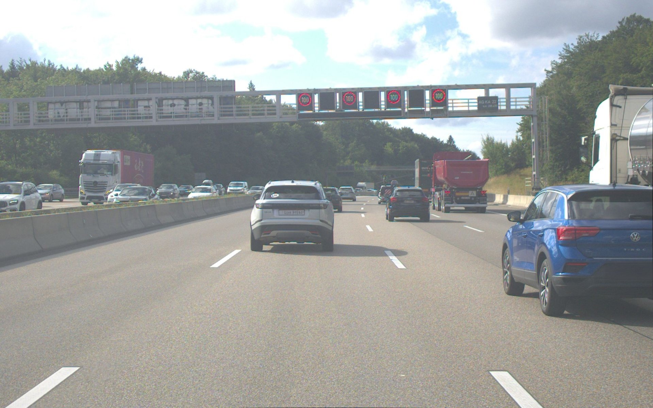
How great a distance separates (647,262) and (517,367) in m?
2.57

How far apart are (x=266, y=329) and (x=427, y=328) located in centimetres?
173

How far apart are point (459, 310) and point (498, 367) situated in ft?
14.5

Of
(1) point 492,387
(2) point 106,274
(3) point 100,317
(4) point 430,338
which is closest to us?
(1) point 492,387

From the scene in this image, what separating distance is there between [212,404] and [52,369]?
6.75 ft

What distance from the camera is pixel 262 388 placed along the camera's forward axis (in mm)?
8806

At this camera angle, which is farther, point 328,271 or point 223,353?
point 328,271

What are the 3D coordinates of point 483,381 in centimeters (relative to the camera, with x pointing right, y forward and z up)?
(126, 922, -143)

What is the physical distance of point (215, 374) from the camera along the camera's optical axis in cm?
949

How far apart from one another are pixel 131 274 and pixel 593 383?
38.7ft

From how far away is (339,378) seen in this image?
936 cm

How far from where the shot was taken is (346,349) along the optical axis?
1096cm

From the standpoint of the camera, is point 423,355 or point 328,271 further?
point 328,271

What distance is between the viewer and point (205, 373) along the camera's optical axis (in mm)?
9548

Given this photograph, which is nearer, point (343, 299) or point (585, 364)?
point (585, 364)

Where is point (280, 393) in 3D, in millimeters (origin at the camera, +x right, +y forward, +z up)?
(-326, 8717, -1439)

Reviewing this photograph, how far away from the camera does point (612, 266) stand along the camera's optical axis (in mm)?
11764

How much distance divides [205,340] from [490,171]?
178 feet

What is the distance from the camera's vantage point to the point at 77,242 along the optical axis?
28154 mm

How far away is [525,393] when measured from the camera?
8.70 meters

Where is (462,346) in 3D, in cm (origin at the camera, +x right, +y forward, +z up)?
(133, 1126, -141)

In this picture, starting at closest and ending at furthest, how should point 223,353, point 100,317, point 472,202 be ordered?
point 223,353
point 100,317
point 472,202

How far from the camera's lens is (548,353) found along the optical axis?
10.5m
